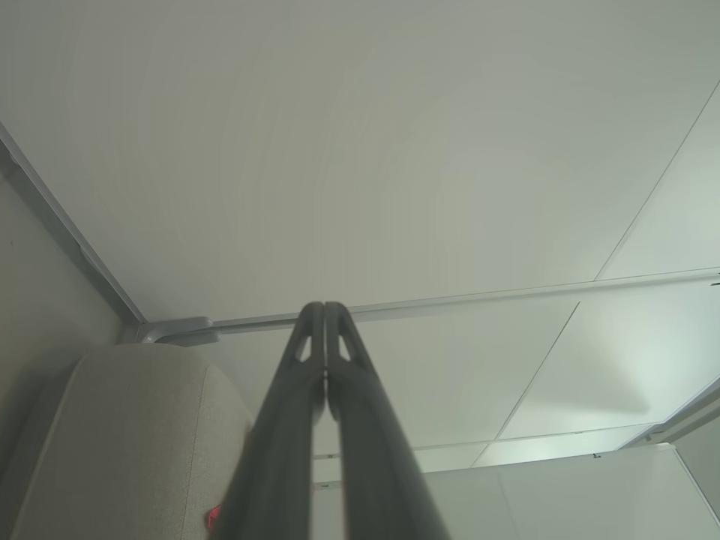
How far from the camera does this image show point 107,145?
0.56 meters

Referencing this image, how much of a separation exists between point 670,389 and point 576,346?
58.8 cm

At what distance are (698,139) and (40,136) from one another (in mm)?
1090

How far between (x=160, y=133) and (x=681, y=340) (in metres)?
1.40

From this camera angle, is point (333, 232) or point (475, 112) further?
point (333, 232)

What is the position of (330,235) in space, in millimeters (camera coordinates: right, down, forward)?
(-60, -73, 765)

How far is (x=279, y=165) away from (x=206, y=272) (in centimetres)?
31.9

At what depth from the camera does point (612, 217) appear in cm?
81.4

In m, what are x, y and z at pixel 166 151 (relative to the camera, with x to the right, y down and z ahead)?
(-0.320, -0.199, 0.589)

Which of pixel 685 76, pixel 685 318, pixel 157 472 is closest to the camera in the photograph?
pixel 157 472

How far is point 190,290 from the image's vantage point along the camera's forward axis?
835 mm

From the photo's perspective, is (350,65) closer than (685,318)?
Yes

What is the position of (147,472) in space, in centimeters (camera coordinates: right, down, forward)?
(-28.8, 27.5, 45.8)

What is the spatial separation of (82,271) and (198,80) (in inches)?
22.26

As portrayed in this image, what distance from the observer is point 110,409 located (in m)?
0.51

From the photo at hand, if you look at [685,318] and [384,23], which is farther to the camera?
[685,318]

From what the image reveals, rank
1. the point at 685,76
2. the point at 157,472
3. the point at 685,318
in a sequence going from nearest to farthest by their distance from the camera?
the point at 157,472 < the point at 685,76 < the point at 685,318

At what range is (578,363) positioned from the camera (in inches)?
43.31

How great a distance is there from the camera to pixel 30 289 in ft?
2.09

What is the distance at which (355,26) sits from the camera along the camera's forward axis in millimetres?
507

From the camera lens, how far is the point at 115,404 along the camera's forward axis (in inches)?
20.21

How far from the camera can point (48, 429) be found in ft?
1.57

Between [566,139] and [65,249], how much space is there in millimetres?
1028
